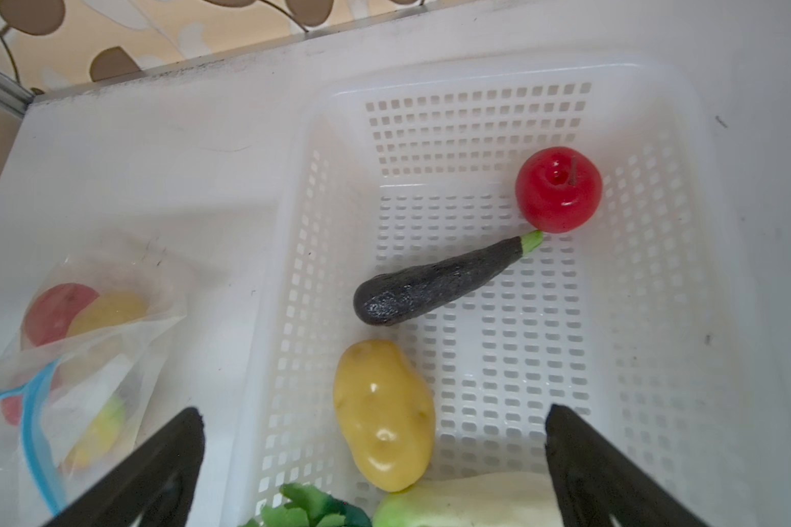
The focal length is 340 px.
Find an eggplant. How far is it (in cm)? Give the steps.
Pixel: (440, 282)
Endpoints: (354, 309), (518, 259)
Apparent size = √((518 - 354)² + (309 - 259)²) = 171 px
Physical size ≈ 13.7 cm
Depth = focal length · physical size / apparent size = 340 · 13.7 / 171 = 27.2 cm
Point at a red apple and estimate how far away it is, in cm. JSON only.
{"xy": [558, 189], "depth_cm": 25.3}
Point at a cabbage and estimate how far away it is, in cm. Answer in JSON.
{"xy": [467, 516], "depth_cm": 20.3}
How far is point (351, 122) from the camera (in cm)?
28.5
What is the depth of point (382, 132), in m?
0.29
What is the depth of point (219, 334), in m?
0.34
